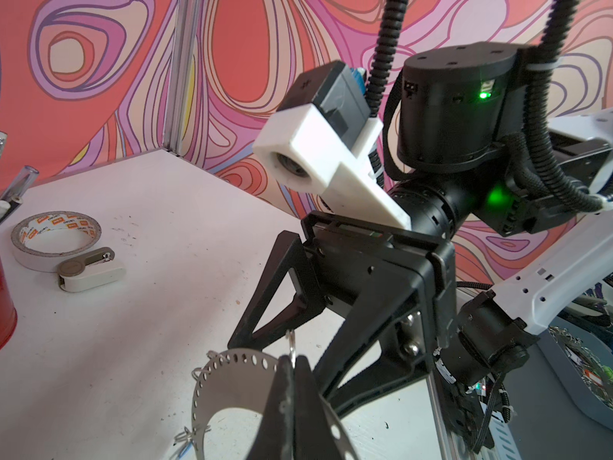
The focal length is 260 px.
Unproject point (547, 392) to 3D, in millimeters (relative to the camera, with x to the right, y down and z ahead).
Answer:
(463, 293, 530)

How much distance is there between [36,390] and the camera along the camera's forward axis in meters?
0.22

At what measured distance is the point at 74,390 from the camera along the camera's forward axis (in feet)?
0.77

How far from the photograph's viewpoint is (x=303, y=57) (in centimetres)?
58.0

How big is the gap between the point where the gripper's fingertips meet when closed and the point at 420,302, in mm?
65

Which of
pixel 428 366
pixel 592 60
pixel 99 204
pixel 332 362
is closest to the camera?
pixel 332 362

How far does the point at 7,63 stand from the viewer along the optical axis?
33.8 centimetres

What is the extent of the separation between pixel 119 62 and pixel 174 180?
0.777ft

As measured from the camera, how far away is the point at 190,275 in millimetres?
392

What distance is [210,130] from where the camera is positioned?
70.1 cm

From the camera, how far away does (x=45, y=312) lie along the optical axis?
0.891ft

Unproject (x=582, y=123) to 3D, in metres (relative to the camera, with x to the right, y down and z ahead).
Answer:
(0.230, -0.084, 0.228)

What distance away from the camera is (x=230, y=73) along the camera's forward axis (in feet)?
2.06

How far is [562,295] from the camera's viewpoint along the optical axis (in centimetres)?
34.4

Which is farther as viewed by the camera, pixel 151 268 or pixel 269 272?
pixel 151 268

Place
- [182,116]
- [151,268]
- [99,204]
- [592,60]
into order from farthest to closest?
[182,116] > [592,60] > [99,204] > [151,268]

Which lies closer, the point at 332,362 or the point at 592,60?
the point at 332,362

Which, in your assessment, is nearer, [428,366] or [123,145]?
[428,366]

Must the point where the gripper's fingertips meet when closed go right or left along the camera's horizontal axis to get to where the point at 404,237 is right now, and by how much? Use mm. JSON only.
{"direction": "right", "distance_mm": 57}

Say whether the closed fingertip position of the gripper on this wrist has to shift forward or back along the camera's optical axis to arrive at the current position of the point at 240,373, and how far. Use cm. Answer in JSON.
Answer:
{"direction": "forward", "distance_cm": 2.9}

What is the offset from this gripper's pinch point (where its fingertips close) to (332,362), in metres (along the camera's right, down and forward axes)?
(0.017, 0.004, 0.018)

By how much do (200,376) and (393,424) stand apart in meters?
0.32

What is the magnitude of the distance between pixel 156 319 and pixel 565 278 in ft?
1.69

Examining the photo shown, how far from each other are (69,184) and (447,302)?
0.59 meters

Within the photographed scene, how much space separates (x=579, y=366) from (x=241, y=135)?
959 millimetres

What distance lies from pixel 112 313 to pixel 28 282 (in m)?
0.10

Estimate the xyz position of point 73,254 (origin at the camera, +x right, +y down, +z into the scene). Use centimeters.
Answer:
(-29.7, 2.9, 31.1)
